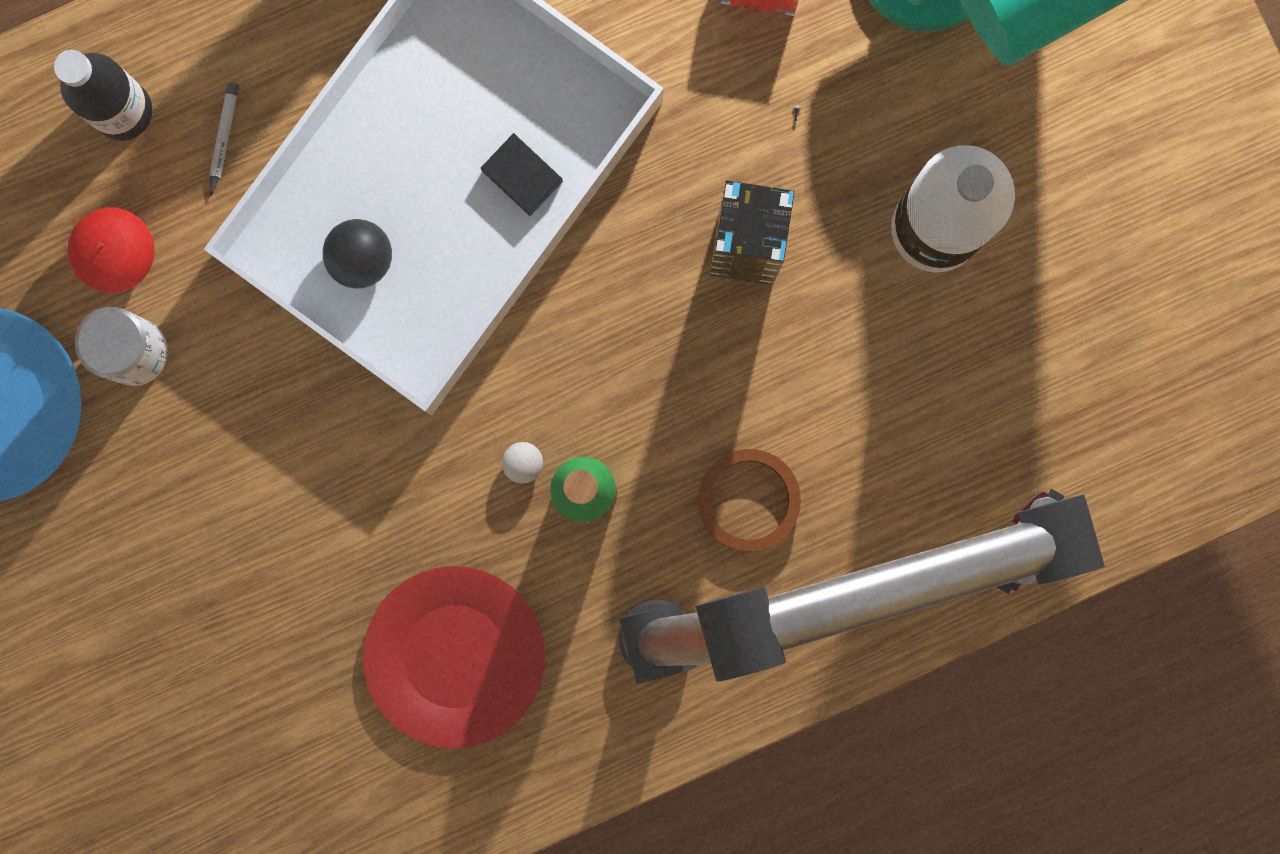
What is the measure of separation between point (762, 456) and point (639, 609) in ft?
0.618

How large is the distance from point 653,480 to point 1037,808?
3.576 ft

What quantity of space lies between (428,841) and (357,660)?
0.187 m

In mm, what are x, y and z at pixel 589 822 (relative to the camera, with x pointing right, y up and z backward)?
(-49, -380, -2559)

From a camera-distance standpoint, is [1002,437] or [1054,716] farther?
[1054,716]

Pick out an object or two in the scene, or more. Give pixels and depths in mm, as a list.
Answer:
- box (521,174): 2561 mm

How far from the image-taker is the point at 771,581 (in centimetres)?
257.0

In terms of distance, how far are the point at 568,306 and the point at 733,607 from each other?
2.042 ft

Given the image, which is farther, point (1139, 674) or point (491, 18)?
point (1139, 674)

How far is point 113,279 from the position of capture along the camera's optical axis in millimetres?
2522

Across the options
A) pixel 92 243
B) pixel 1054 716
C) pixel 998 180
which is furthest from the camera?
pixel 1054 716

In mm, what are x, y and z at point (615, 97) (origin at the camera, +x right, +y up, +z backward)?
(-24, 321, -2591)

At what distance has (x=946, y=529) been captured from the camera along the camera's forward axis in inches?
101.27

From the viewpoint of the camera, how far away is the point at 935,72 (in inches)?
102.14

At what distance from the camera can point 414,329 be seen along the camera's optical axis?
2.579 m

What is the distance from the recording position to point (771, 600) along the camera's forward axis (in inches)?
81.12

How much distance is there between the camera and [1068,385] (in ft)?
8.461

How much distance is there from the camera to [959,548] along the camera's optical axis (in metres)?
2.114
